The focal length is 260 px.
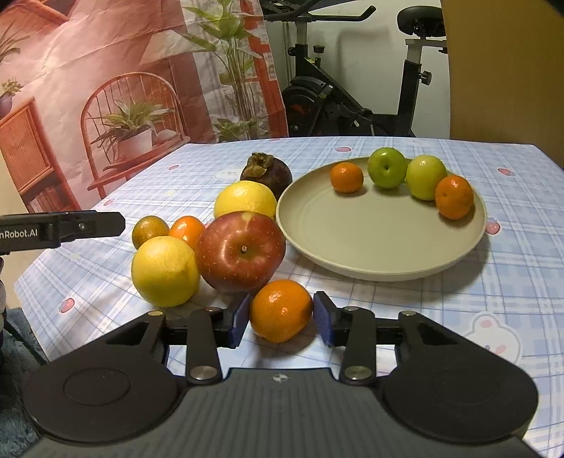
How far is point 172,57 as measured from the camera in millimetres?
827

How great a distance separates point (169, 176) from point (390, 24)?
123.1cm

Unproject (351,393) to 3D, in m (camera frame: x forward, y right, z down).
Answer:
(0.049, 0.016, 0.036)

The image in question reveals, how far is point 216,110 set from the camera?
1.045m

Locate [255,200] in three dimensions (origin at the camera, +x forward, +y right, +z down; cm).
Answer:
(23.1, -2.1, -2.8)

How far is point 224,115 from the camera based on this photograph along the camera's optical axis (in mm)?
1077

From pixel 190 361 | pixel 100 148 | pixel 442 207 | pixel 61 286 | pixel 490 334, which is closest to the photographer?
pixel 190 361

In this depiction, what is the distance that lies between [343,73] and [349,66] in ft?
0.205

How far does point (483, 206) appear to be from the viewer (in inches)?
7.23

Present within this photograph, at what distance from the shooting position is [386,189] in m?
0.277

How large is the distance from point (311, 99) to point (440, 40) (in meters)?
0.697

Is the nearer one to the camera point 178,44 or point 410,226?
point 410,226

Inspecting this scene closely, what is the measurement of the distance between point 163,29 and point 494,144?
114.2 centimetres

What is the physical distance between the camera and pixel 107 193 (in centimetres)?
88.4

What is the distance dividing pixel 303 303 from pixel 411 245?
0.398 ft

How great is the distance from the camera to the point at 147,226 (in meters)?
0.247

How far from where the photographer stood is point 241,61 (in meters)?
1.009

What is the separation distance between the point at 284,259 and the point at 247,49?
1.164 metres

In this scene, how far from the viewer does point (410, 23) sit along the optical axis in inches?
22.36

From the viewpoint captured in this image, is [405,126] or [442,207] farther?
[405,126]

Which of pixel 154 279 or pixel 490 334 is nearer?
pixel 490 334

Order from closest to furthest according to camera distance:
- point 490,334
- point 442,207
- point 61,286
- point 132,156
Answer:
point 490,334 → point 442,207 → point 61,286 → point 132,156

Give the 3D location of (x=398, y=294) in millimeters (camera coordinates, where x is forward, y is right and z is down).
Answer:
(172, 85, 44)
